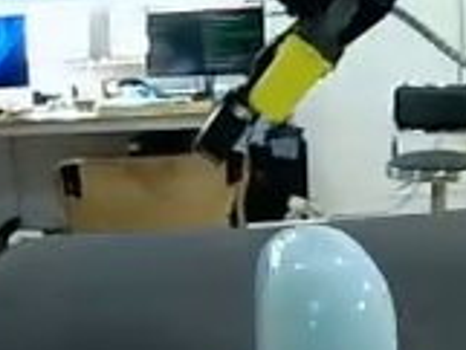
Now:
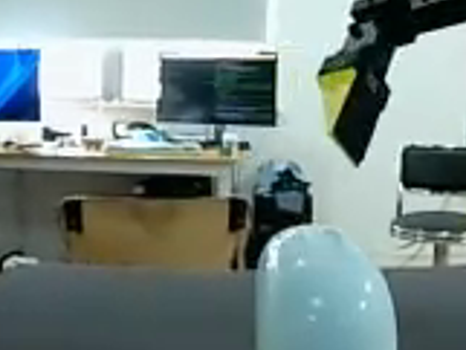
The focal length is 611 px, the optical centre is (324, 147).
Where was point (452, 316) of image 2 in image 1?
[454, 272]
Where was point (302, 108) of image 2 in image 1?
hidden
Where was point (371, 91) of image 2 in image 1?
moved
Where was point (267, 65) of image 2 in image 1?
[253, 12]
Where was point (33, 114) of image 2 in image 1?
[22, 79]
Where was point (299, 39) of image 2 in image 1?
out of view
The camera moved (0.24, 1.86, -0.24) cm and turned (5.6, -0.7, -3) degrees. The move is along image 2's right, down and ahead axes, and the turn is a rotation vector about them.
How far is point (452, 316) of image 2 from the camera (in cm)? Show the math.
In image 1: (454, 272)
Lens distortion: too large to triangulate
Depth ≈ 57.5 cm
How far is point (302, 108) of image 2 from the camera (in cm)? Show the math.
In image 1: hidden, so can't triangulate
Depth ≈ 286.2 cm
